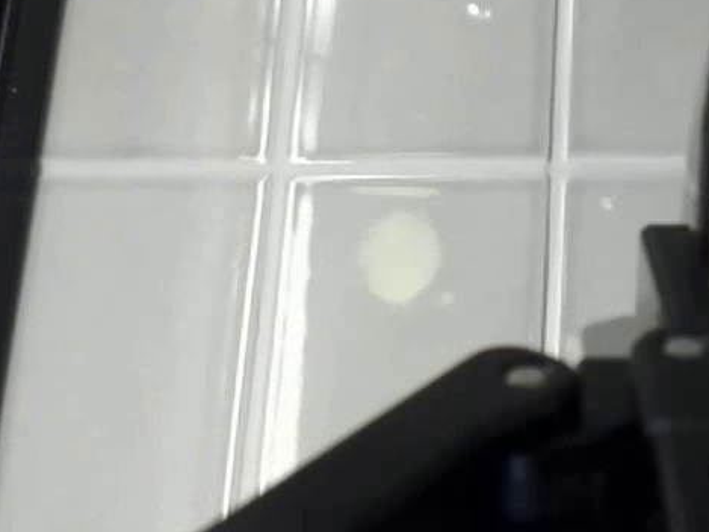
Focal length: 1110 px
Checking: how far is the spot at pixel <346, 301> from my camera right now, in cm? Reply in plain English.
About 39.8cm from the camera.
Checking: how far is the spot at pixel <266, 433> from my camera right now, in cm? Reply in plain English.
About 40.0cm from the camera.
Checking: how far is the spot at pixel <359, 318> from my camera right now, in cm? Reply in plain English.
About 39.6cm from the camera.
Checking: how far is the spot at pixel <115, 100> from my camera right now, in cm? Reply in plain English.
About 43.8cm from the camera.
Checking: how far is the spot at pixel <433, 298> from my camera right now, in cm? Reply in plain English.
About 38.8cm from the camera.
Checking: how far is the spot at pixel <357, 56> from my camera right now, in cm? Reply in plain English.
About 41.3cm from the camera.
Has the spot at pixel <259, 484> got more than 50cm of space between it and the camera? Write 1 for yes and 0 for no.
0
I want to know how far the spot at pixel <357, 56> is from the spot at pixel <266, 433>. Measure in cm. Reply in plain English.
Around 14.0cm, point to point.
